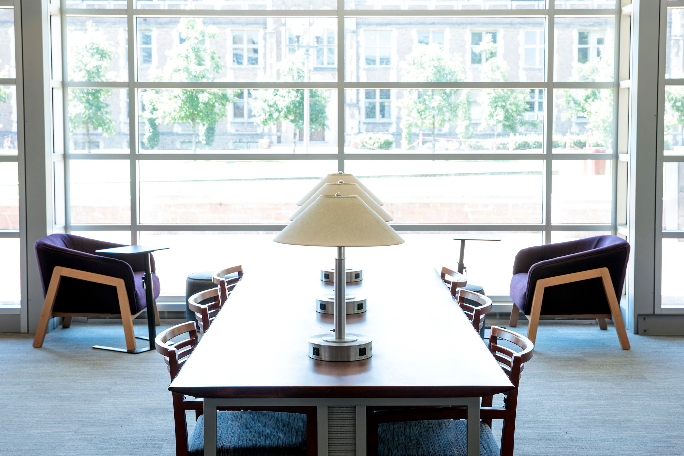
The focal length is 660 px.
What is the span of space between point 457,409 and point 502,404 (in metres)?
1.52

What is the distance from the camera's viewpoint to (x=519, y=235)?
21.2ft

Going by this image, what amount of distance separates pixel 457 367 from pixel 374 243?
58 centimetres

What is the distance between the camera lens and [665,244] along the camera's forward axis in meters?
5.99

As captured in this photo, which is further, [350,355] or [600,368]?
[600,368]

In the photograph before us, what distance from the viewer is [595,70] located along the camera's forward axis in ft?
20.5

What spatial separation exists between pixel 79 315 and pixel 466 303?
3219mm

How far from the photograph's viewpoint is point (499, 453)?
8.24 feet

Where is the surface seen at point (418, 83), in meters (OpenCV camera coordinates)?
(0.73, -1.38, 6.30)

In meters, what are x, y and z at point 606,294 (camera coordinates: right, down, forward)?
(2.15, 0.54, 5.34)

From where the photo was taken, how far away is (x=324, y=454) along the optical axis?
85.2 inches

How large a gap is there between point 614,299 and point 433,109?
7.91 feet

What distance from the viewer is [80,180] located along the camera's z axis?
6363 millimetres

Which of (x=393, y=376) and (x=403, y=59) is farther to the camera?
(x=403, y=59)

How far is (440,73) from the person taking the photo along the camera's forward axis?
6328 mm

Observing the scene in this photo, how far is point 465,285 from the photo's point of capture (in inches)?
182

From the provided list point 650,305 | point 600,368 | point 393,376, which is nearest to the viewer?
point 393,376

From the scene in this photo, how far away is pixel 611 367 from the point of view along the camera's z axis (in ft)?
16.3

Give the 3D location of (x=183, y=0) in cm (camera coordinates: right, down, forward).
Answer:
(-151, -216, 625)

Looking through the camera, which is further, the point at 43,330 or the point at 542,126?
the point at 542,126

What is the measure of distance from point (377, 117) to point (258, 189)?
4.45 ft

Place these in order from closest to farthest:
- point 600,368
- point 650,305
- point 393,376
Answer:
point 393,376
point 600,368
point 650,305

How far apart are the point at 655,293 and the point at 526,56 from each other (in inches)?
97.9
